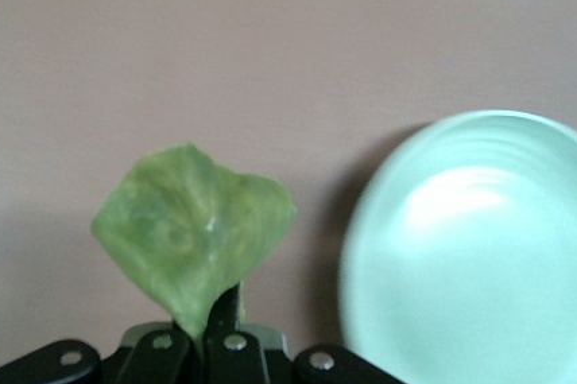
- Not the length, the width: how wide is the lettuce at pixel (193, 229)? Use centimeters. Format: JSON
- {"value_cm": 4.4}
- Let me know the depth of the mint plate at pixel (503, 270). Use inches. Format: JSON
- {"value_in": 11.9}
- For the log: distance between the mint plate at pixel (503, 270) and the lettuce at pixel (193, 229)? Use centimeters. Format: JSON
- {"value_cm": 23.9}
